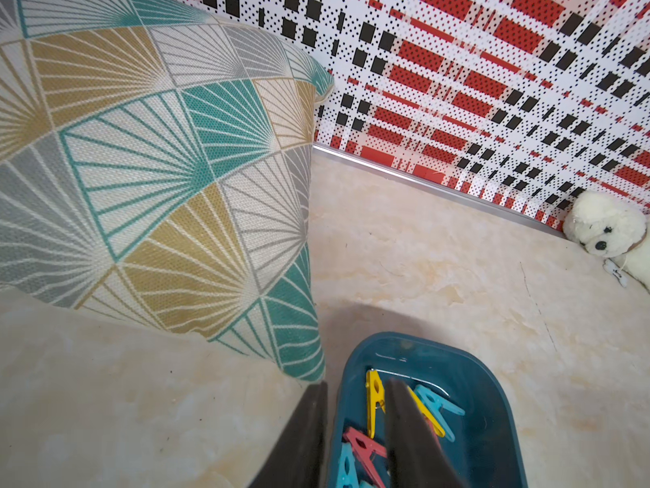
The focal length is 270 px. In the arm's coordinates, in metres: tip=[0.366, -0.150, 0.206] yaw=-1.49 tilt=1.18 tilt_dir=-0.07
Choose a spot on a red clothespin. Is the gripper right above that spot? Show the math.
Red clothespin: pixel (367, 448)
Going straight down, the gripper lands at: (279, 446)
Gap right in the picture ≈ 0.076 m
Gap up in the picture ≈ -0.001 m
Picture right, in the arm's axes = (cos(yaw), sin(yaw)) = (cos(-1.49), sin(-1.49)) = (0.081, -0.997)
Picture up, in the arm's axes = (-sin(yaw), cos(yaw)) = (0.997, 0.081)
Move = gap right · picture right + gap up · picture up = 0.076 · (0.081, -0.997) + (-0.001) · (0.997, 0.081) = (0.005, -0.076) m
Target = tip + move = (0.366, -0.150) + (0.005, -0.076) = (0.371, -0.226) m
Length of the move = √(0.005² + (-0.076)²) = 0.076 m
Lined up (within 0.02 m)? 0.076 ≥ 0.02, so no
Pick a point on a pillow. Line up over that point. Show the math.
Pillow: pixel (137, 110)
Going straight down, the gripper lands at: (279, 446)
Gap right in the picture ≈ -0.135 m
Gap up in the picture ≈ 0.149 m
Picture right, in the arm's axes = (cos(yaw), sin(yaw)) = (cos(-1.49), sin(-1.49)) = (0.081, -0.997)
Picture up, in the arm's axes = (-sin(yaw), cos(yaw)) = (0.997, 0.081)
Move = gap right · picture right + gap up · picture up = -0.135 · (0.081, -0.997) + 0.149 · (0.997, 0.081) = (0.138, 0.147) m
Target = tip + move = (0.366, -0.150) + (0.138, 0.147) = (0.504, -0.003) m
Length of the move = √(0.138² + 0.147²) = 0.202 m
Lined up before the move (within 0.02 m)? 0.202 ≥ 0.02, so no
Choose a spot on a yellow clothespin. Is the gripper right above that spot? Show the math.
Yellow clothespin: pixel (375, 392)
Going straight down, the gripper lands at: (279, 446)
Gap right in the picture ≈ 0.088 m
Gap up in the picture ≈ 0.044 m
Picture right, in the arm's axes = (cos(yaw), sin(yaw)) = (cos(-1.49), sin(-1.49)) = (0.081, -0.997)
Picture up, in the arm's axes = (-sin(yaw), cos(yaw)) = (0.997, 0.081)
Move = gap right · picture right + gap up · picture up = 0.088 · (0.081, -0.997) + 0.044 · (0.997, 0.081) = (0.051, -0.084) m
Target = tip + move = (0.366, -0.150) + (0.051, -0.084) = (0.417, -0.234) m
Length of the move = √(0.051² + (-0.084)²) = 0.098 m
Lined up (within 0.02 m)? 0.098 ≥ 0.02, so no
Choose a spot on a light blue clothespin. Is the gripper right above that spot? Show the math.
Light blue clothespin: pixel (432, 400)
Going straight down, the gripper lands at: (279, 446)
Gap right in the picture ≈ 0.157 m
Gap up in the picture ≈ 0.040 m
Picture right, in the arm's axes = (cos(yaw), sin(yaw)) = (cos(-1.49), sin(-1.49)) = (0.081, -0.997)
Picture up, in the arm's axes = (-sin(yaw), cos(yaw)) = (0.997, 0.081)
Move = gap right · picture right + gap up · picture up = 0.157 · (0.081, -0.997) + 0.040 · (0.997, 0.081) = (0.053, -0.153) m
Target = tip + move = (0.366, -0.150) + (0.053, -0.153) = (0.419, -0.303) m
Length of the move = √(0.053² + (-0.153)²) = 0.162 m
Lined up (within 0.02 m)? 0.162 ≥ 0.02, so no
